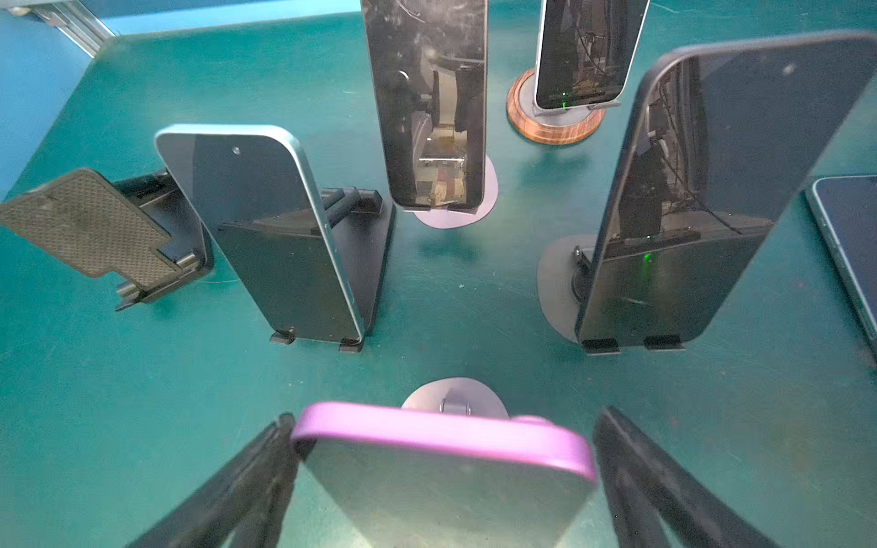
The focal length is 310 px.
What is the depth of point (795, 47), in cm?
9.4
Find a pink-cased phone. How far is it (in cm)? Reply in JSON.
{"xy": [443, 461], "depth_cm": 6.7}
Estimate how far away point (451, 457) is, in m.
0.065
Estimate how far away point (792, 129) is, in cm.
10.9
